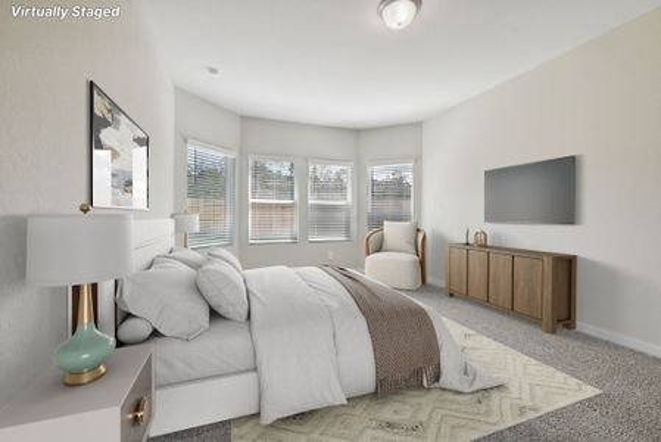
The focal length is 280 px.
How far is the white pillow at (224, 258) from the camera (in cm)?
251.9
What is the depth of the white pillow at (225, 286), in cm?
161.3
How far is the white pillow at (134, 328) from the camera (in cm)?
143.9
